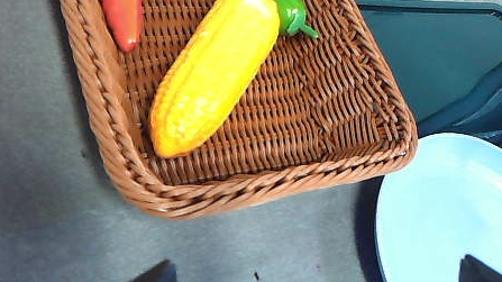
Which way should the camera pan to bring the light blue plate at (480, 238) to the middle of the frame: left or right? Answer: right
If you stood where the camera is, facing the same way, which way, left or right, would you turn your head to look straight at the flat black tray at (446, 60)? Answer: right
